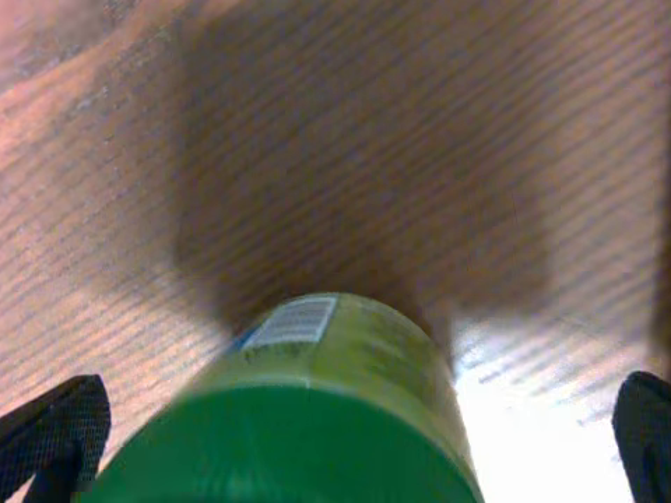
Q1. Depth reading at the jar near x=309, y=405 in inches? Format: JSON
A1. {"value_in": 2.6}

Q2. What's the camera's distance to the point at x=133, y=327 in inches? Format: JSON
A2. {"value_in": 5.6}

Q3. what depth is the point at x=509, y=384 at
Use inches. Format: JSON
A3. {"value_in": 5.0}

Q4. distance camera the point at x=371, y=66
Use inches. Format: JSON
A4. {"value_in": 4.7}

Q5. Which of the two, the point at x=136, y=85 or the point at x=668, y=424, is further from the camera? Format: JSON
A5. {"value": "point at x=136, y=85"}

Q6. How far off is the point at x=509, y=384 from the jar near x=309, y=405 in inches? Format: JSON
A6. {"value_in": 3.3}

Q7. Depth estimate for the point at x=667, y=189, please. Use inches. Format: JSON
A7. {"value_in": 4.5}

